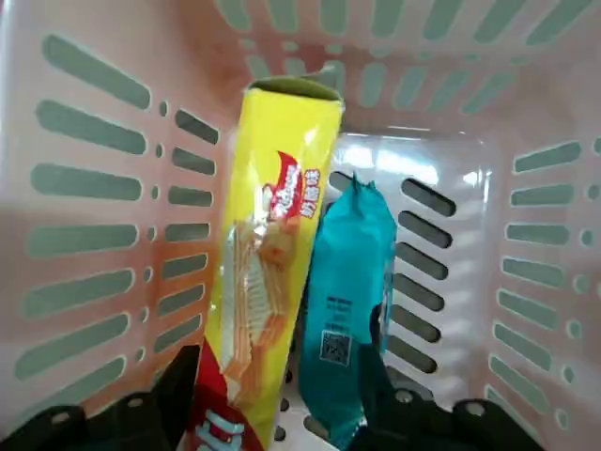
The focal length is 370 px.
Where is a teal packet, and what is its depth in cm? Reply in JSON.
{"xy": [347, 311], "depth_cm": 16.1}
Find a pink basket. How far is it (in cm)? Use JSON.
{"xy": [85, 188], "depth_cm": 10.4}
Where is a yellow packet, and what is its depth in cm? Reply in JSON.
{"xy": [268, 272], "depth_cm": 11.6}
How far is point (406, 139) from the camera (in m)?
0.20
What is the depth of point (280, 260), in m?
0.12
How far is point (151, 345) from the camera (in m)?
0.15
